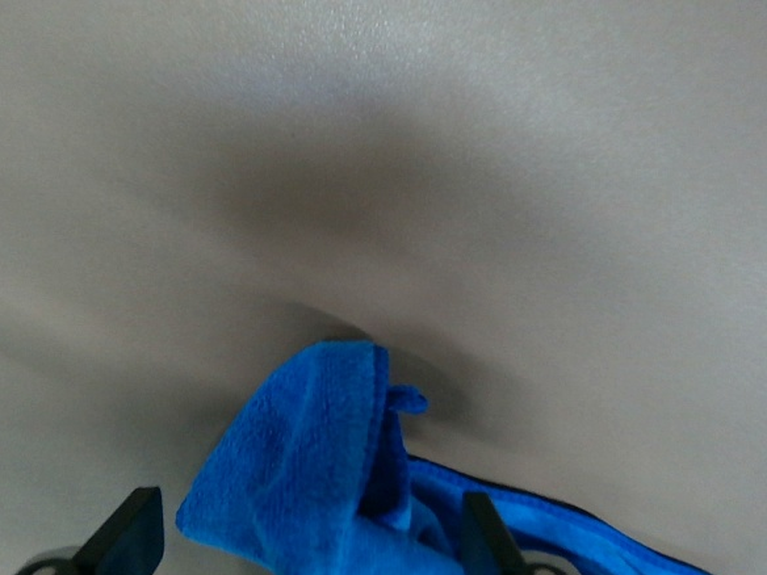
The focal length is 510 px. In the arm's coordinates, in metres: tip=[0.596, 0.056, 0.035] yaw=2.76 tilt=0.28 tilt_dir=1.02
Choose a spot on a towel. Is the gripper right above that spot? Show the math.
Towel: pixel (309, 486)
Going straight down, the gripper lands at: (316, 502)
Gap right in the picture: about -0.001 m
Gap up in the picture: about 0.011 m
Picture right, in the arm's axes = (cos(yaw), sin(yaw)) = (cos(2.76), sin(2.76)) = (-0.928, 0.372)
Picture up, in the arm's axes = (-sin(yaw), cos(yaw)) = (-0.372, -0.928)
Move = gap right * picture right + gap up * picture up = -0.001 * (-0.928, 0.372) + 0.011 * (-0.372, -0.928) = (-0.003, -0.011) m
New position = tip + move = (0.596, 0.056) + (-0.003, -0.011) = (0.593, 0.045) m
Length of the move = sqrt((-0.003)^2 + (-0.011)^2) = 0.011 m
Lined up (within 0.02 m)? 0.011 < 0.02, so yes
